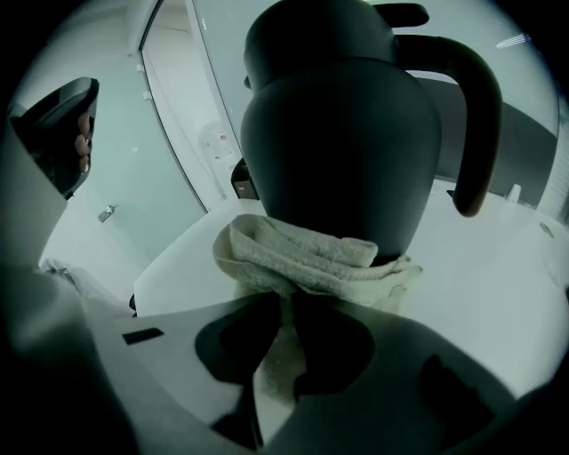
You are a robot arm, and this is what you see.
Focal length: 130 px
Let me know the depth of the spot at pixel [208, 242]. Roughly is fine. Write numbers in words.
twenty-nine centimetres

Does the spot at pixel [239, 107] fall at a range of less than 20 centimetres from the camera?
nope

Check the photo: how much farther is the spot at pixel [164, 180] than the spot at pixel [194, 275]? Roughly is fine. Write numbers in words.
seventy-eight centimetres

